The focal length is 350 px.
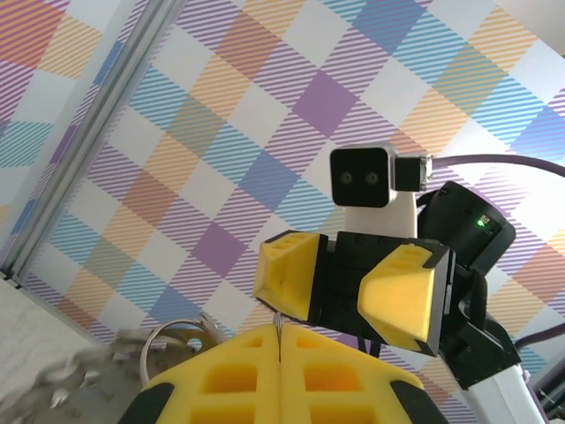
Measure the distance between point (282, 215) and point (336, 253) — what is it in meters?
0.444

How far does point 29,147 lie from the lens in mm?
579

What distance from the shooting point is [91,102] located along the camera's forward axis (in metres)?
0.640

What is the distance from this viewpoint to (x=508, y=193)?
0.626m

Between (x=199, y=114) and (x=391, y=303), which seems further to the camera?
(x=199, y=114)

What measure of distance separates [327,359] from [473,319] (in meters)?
0.270

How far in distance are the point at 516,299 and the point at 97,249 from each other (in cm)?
85.8

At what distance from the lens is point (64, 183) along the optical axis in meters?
0.689

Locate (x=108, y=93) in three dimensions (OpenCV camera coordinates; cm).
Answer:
(-31.5, -22.3, 64.0)

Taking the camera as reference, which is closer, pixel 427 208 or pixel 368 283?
pixel 368 283

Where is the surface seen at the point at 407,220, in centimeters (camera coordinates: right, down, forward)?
(8.5, 0.5, 22.6)

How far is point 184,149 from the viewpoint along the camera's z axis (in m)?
0.678

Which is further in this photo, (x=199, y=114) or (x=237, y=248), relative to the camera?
(x=237, y=248)

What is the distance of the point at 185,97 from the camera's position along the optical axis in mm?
656

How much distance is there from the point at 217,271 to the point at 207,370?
66.9cm

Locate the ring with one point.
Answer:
(166, 343)

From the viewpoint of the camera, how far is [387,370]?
0.068 metres

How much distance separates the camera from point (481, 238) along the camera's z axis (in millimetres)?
277
